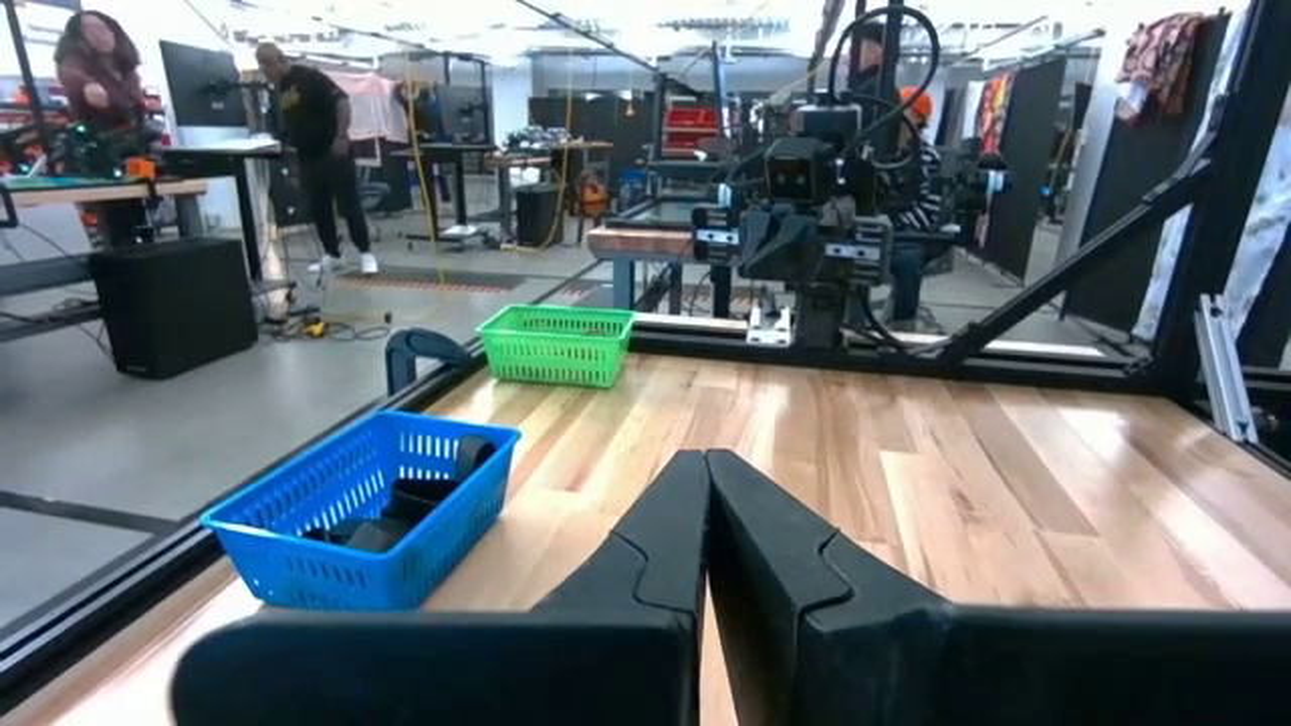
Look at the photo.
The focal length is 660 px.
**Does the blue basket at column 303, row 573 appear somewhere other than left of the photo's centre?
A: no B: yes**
A

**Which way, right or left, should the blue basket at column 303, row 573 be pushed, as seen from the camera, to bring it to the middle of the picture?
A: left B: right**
B

